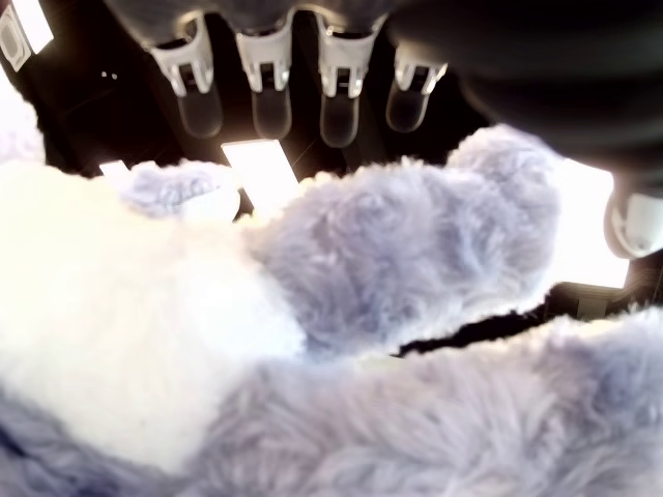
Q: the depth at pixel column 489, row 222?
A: 8.3 cm
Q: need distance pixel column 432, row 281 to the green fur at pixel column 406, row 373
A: The camera can't see the green fur from here.
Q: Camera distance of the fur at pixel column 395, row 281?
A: 8.2 cm
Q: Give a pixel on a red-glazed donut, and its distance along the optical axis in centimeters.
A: I don't see the red-glazed donut anywhere in the frame.
